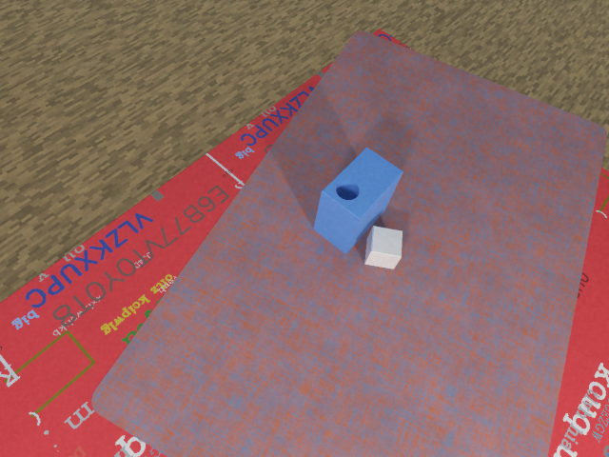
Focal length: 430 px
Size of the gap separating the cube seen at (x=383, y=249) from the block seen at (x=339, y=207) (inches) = 0.2
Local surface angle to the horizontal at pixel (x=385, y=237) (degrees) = 0
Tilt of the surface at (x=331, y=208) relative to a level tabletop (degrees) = 90
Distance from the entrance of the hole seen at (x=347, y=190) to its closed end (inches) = 0.7
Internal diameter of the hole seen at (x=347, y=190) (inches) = 0.8
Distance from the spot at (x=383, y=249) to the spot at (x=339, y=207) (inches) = 2.3
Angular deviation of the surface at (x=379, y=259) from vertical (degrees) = 0
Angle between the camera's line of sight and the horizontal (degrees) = 61
